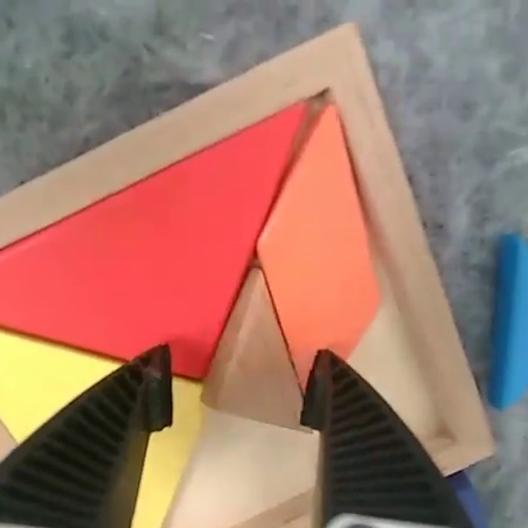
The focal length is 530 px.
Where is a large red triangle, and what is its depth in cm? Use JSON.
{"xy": [138, 257], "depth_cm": 12.5}
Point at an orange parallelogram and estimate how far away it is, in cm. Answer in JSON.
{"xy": [325, 245], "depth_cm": 13.1}
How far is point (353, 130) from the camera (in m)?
0.123
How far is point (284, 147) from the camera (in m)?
0.123
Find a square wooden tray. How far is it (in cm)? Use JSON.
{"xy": [102, 181], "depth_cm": 12.0}
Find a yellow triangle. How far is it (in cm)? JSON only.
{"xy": [32, 374], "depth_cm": 12.8}
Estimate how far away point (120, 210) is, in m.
0.122
